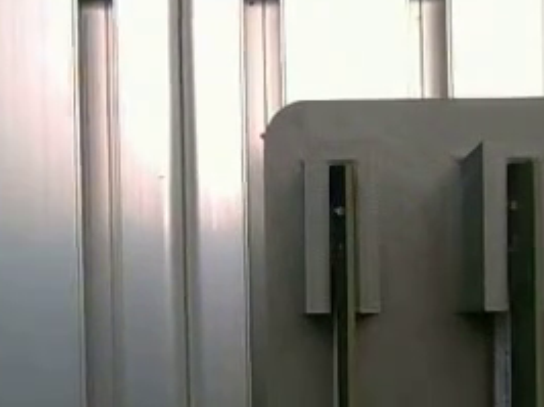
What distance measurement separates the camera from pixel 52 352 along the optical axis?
0.19 metres

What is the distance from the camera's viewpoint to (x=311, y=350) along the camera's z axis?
0.602 feet

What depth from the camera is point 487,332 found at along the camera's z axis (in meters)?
0.18

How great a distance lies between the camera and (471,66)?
198 mm

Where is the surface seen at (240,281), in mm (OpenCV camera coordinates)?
(-8, 19, 193)

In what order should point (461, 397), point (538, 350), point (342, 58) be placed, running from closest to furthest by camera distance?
point (538, 350), point (461, 397), point (342, 58)

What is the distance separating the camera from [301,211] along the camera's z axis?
0.19 m

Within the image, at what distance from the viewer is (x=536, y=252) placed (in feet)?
0.52

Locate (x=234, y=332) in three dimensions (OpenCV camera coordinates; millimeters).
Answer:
(-9, 31, 191)

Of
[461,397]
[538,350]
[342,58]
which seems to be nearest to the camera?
[538,350]

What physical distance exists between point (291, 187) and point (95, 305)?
0.184 feet

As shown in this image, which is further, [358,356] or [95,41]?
[95,41]

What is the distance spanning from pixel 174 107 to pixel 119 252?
0.04 meters

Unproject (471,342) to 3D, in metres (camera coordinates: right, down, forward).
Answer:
(0.046, 0.032, 0.181)

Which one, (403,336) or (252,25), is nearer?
(403,336)

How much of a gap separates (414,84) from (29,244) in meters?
0.10

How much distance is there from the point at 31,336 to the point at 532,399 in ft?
0.38

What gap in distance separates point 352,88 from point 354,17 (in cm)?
1.8

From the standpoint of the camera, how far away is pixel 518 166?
0.17 metres

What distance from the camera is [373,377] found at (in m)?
0.18

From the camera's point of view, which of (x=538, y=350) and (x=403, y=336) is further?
(x=403, y=336)

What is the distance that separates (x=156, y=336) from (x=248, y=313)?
23 mm

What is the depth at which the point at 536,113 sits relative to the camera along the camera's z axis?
0.19 meters
